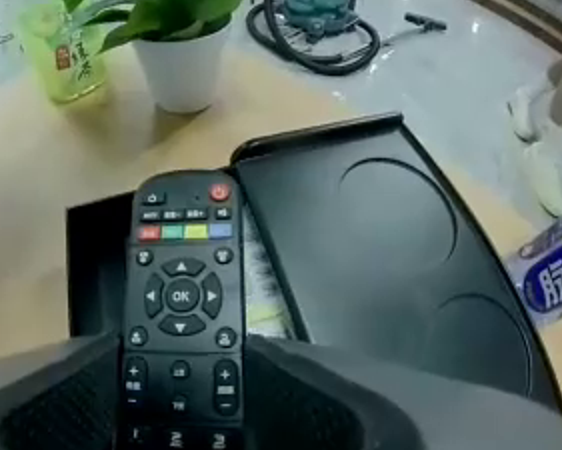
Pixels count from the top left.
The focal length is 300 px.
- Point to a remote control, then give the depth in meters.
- (x=181, y=335), 0.096 meters
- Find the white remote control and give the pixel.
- I can't find the white remote control in this picture.
